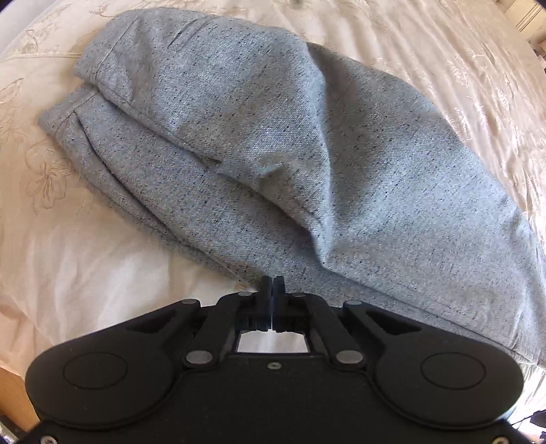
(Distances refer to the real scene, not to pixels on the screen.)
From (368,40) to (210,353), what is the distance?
0.392 metres

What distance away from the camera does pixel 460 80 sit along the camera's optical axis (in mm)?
313

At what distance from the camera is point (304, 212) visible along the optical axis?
14.1cm

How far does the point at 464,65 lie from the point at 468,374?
1.913ft

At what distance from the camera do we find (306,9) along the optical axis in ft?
0.909

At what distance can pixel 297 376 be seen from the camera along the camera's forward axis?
0.053 meters

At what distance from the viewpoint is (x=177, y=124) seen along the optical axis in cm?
14.8

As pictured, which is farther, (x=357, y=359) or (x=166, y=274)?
(x=166, y=274)

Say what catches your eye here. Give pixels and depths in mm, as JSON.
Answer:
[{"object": "cream bedspread", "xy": [85, 273], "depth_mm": 172}]

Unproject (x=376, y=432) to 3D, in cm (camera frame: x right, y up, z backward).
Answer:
(1.9, -4.1, -3.4)

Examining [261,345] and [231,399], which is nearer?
[231,399]

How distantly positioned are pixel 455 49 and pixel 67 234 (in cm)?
72.3

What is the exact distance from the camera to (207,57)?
15.1cm

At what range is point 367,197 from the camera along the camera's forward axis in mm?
151

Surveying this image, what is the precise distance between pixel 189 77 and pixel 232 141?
6.4 cm

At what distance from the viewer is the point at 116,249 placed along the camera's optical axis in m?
0.182

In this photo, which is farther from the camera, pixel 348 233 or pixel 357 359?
pixel 348 233

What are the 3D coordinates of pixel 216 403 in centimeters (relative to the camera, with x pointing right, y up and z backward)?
(-1.3, -3.9, -4.4)
